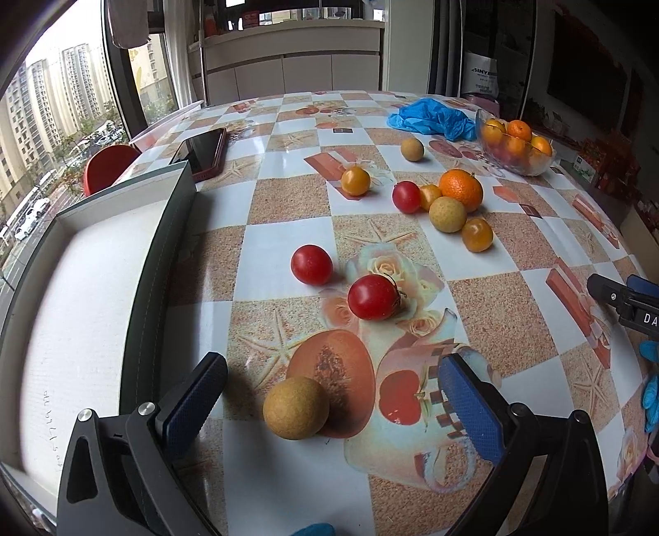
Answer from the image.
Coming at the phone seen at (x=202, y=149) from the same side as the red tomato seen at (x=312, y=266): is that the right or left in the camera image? right
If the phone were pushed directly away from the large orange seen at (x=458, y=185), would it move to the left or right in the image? left
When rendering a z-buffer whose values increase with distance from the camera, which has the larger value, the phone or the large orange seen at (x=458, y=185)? the phone
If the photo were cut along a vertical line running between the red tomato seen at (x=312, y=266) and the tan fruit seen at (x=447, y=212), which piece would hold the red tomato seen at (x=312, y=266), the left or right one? left
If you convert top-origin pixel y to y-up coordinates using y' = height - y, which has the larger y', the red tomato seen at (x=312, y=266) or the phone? the phone
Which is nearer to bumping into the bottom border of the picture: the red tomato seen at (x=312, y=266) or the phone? the red tomato
